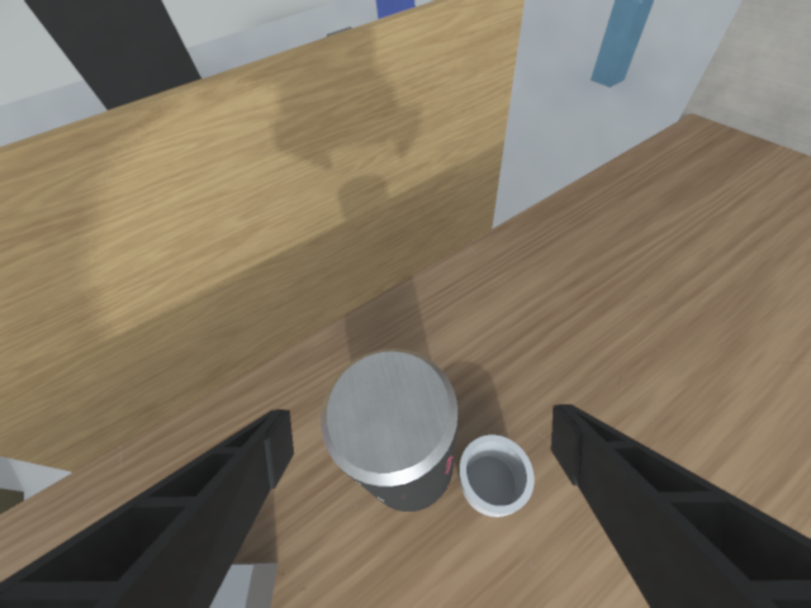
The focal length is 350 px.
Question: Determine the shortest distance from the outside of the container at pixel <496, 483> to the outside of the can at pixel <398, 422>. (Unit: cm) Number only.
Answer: 0.4

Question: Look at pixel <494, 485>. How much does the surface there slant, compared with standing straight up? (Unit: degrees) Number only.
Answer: 90

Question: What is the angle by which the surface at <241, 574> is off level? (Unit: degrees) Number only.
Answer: 0

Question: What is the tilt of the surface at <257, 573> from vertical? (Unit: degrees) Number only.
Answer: 1

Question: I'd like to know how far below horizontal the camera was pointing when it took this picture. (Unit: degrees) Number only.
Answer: 54

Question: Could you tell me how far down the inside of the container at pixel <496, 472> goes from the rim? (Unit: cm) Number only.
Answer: 3.5

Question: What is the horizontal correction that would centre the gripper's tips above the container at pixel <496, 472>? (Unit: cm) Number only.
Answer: 4.1

